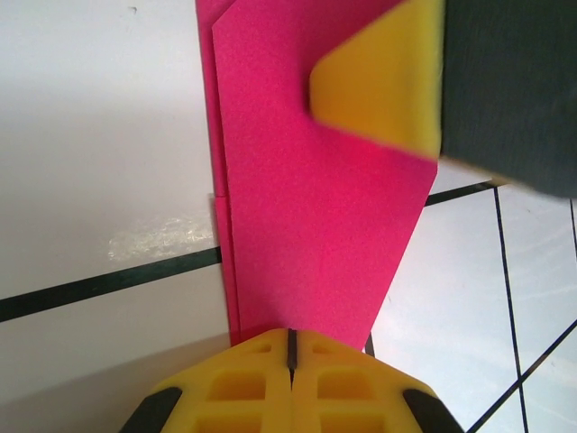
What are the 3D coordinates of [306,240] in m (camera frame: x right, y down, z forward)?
(0.006, 0.006, 0.103)

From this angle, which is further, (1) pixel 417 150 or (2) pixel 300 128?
(2) pixel 300 128

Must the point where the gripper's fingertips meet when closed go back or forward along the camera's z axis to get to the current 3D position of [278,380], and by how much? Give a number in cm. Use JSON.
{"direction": "back", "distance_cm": 2.7}

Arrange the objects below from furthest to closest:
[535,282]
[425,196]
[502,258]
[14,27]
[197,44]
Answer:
[535,282]
[502,258]
[425,196]
[197,44]
[14,27]

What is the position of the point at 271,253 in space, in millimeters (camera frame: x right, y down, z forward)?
(-4, 9, 96)

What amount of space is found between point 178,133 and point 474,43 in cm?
6.6

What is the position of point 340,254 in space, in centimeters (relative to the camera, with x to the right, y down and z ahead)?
(1.7, 1.1, 11.1)

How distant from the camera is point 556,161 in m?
0.073

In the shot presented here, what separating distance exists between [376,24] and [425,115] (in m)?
0.024

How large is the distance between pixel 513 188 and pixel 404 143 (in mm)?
135

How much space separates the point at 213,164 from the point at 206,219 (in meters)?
0.014

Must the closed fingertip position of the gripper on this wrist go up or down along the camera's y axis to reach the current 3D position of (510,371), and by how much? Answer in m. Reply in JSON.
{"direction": "down", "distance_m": 0.040}

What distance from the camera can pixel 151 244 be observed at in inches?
3.08

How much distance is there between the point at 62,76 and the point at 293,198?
60 millimetres

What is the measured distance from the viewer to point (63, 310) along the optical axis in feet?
0.224

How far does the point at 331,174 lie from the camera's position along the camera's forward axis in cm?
10.9

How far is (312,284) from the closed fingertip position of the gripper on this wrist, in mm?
19

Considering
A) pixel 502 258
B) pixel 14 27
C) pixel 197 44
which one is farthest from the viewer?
pixel 502 258

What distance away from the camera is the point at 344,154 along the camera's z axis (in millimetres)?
113

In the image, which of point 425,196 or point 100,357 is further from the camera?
point 425,196

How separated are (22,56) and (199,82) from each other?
0.035 m

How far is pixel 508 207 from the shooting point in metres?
0.178

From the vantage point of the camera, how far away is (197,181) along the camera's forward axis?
85 mm

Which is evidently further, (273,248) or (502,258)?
(502,258)

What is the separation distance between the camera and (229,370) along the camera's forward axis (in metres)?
0.071

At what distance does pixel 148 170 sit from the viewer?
7.9 centimetres

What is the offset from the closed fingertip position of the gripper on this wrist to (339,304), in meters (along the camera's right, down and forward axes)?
(0.015, -0.008, 0.016)
